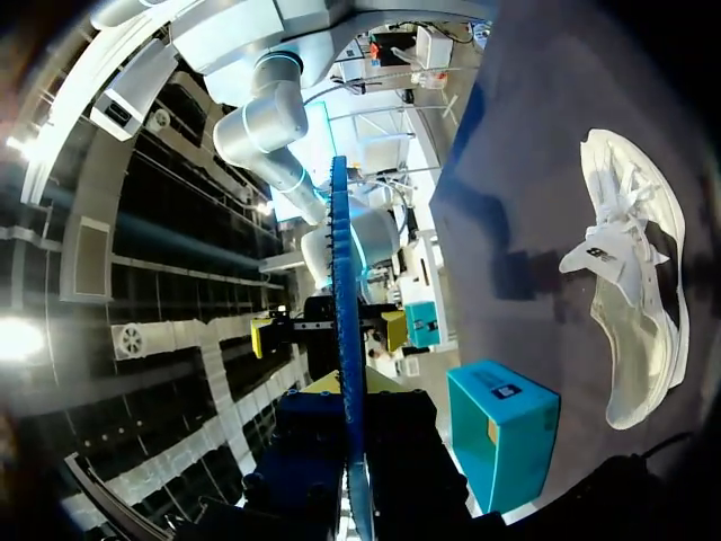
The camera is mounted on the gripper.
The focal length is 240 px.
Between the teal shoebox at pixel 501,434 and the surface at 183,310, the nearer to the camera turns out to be the teal shoebox at pixel 501,434.
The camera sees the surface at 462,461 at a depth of 501 millimeters.
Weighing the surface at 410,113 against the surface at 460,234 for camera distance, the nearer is the surface at 460,234.
